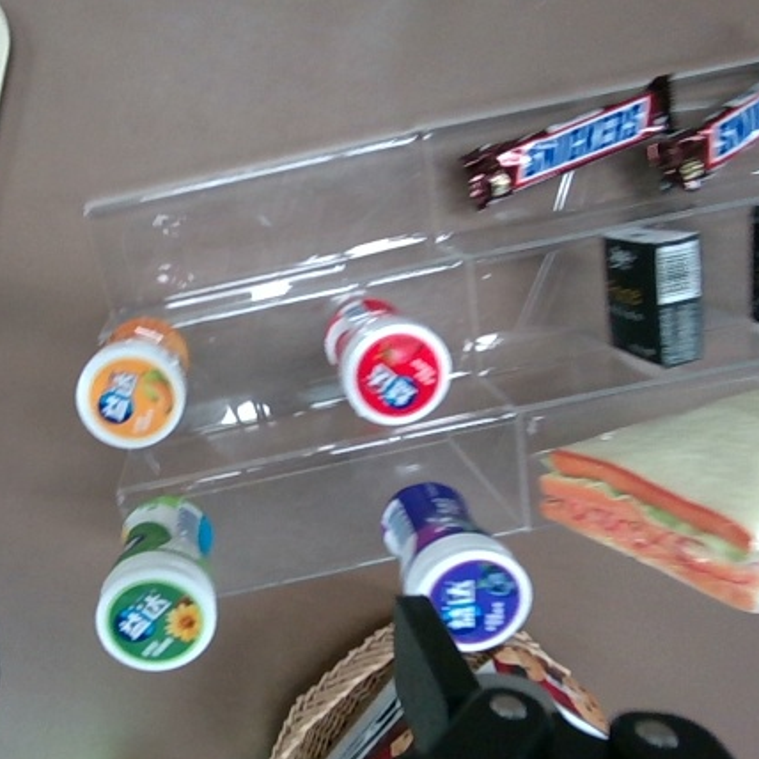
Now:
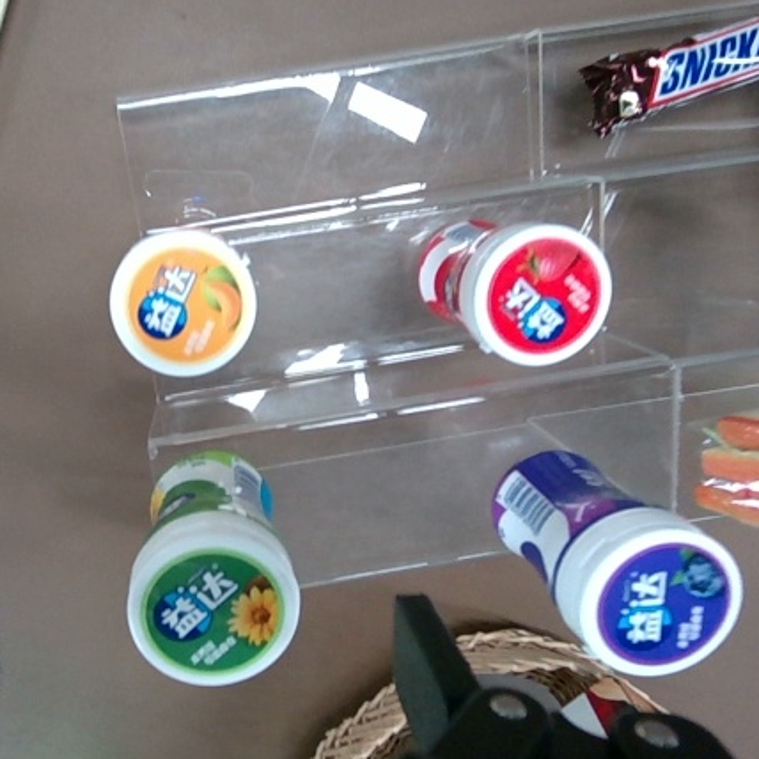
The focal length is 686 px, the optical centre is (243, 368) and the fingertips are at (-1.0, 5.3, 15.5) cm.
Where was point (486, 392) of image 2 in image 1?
[371, 440]
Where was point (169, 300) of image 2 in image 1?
[119, 396]
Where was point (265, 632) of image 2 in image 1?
[192, 633]
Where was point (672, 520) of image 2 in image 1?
[482, 542]
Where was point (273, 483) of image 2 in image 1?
[214, 515]
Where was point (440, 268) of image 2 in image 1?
[338, 341]
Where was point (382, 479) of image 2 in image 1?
[296, 508]
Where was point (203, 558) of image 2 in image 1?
[145, 585]
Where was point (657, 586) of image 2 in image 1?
[467, 589]
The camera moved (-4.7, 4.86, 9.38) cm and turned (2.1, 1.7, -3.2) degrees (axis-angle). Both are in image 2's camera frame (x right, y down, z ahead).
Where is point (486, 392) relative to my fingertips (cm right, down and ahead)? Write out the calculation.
In image 1: (371, 440)
Lens distortion: small
With the camera's turn undone = (371, 440) rotated by (-2.1, -1.7, 3.2) degrees = (346, 472)
Parallax in x = 346 - 486 = -140 px
Pixels from centre = 346 - 243 = 103 px
Depth = (focal length * move right - pixels from centre * move ahead) / parallax = (686 * (-4.7) - 103 * 9.38) / (-140) = (-3224.2 - 966.14) / (-140) = -4190.34 / (-140) = 29.9 cm
Right of the camera = (x - centre x) * depth / focal length = (486 - 243) * 29.9 / 686 = 10.6 cm
Down from the camera = (y - centre y) * depth / focal length = (392 - 368) * 29.9 / 686 = 1.0 cm
Offset = (right, down, depth) - fingertips = (10.6, 1.0, 29.9) - (-1.0, 5.3, 15.5) = (11.6, -4.3, 14.4) cm
Would the fingertips close on that exact spot? no
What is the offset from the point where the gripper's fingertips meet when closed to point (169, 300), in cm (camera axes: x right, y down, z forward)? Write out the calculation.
In image 1: (119, 396)
Lens distortion: small
With the camera's turn undone = (119, 396) rotated by (-2.1, -1.7, 3.2) degrees = (96, 414)
Parallax in y = 414 - 300 = 114 px
Pixels from centre = 414 - 368 = 46 px
Depth = (focal length * move down - pixels from centre * move ahead) / parallax = (686 * 4.86 - 46 * 9.38) / 114 = (3333.96 - 431.48) / 114 = 2902.48 / 114 = 25.5 cm
Right of the camera = (x - centre x) * depth / focal length = (169 - 243) * 25.5 / 686 = -2.8 cm
Down from the camera = (y - centre y) * depth / focal length = (300 - 368) * 25.5 / 686 = -2.5 cm
Offset = (right, down, depth) - fingertips = (-2.8, -2.5, 25.5) - (-1.0, 5.3, 15.5) = (-1.8, -7.8, 10.0) cm
Would the fingertips close on that exact spot? no
